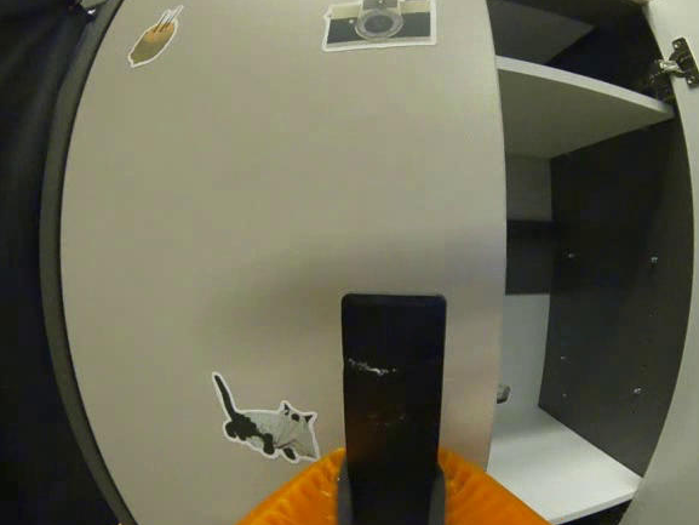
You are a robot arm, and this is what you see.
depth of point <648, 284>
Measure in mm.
Estimated at 295 millimetres.
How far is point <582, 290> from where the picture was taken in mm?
The camera is 411 millimetres from point <582, 290>.
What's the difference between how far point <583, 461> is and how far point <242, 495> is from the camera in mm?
It's 172 millimetres farther away.
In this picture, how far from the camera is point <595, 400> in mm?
About 368 millimetres.
